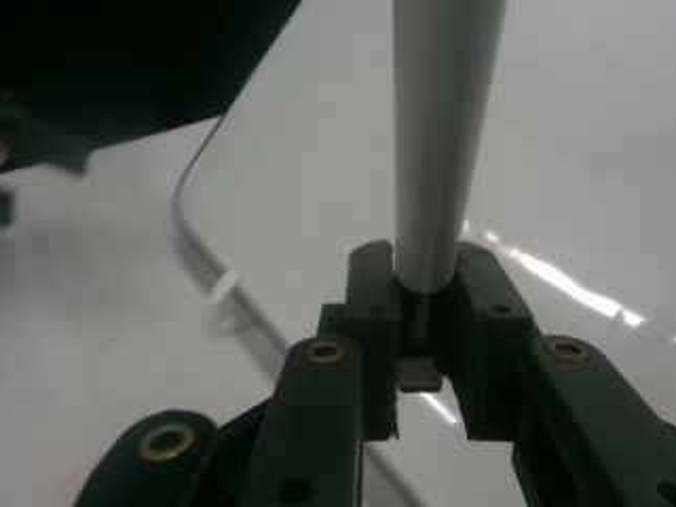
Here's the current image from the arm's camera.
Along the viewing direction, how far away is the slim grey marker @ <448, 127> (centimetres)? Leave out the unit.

5.9

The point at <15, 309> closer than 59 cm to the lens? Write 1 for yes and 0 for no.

1

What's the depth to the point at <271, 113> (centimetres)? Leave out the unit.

30.7

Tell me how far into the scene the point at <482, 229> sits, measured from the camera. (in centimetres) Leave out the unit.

18.4

